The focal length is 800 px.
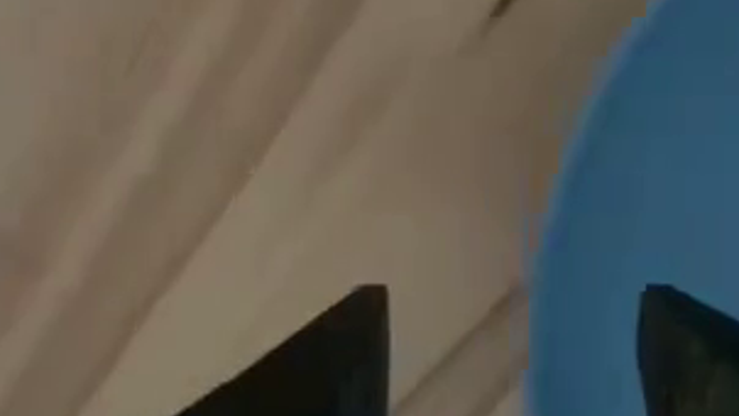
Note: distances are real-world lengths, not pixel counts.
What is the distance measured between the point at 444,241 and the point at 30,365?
0.091 meters

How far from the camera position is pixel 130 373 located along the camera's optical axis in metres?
0.168

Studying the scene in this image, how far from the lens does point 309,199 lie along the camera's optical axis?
148mm

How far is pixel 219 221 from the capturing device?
0.153 m

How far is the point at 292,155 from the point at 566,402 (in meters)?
0.067

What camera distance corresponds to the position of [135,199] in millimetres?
155

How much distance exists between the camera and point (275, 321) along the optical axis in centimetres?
15.8

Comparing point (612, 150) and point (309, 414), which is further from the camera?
point (612, 150)

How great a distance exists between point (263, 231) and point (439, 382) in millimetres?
45

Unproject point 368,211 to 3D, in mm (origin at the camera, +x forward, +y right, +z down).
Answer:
(147, 0, 1)

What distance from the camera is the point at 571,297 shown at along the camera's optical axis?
0.457 ft

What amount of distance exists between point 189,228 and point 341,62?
0.044 m

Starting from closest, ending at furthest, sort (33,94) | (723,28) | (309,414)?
(309,414)
(723,28)
(33,94)

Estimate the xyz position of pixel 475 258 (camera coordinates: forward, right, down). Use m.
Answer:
(0.146, 0.020, 0.009)

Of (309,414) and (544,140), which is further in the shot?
(544,140)

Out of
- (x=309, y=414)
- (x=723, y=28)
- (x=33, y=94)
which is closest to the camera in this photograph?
(x=309, y=414)

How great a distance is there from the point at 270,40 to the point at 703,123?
0.250 ft

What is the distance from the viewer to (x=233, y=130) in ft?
0.483

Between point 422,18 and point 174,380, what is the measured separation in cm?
8.9

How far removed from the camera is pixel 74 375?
0.560 ft

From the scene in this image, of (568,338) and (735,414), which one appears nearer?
(735,414)

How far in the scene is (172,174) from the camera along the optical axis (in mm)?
152

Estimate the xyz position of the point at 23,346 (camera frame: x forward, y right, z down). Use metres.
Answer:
(0.171, -0.070, 0.028)
